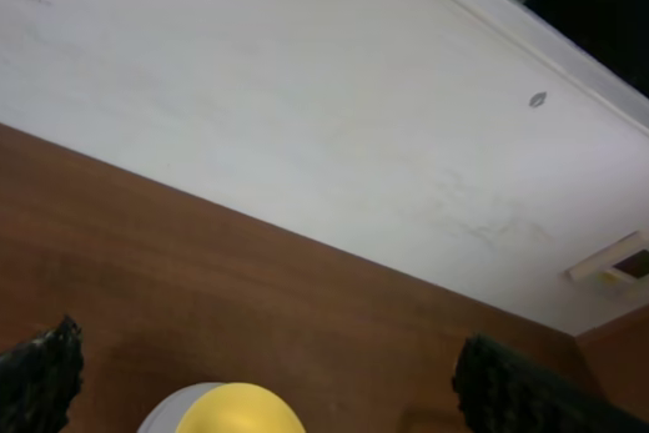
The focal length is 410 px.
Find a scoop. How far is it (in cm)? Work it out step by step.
Location: (239, 411)
Edges: (155, 407), (290, 407)
Span in pixels = 290 - 155 = 135 px
Physical span: about 11.5 cm
Depth = focal length * physical span / span in pixels = 410 * 11.5 / 135 = 34.9 cm
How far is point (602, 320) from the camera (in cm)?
81.8
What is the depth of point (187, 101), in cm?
46.8
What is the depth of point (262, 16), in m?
0.403
